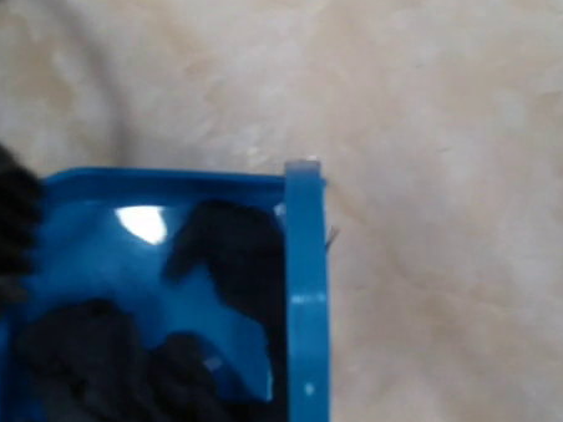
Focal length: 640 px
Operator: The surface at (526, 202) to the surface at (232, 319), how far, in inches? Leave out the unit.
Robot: 5.1
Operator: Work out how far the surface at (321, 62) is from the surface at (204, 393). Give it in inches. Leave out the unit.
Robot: 5.3
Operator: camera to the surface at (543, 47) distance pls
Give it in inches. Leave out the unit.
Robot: 10.4
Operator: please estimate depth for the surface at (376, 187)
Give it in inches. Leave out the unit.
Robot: 9.7
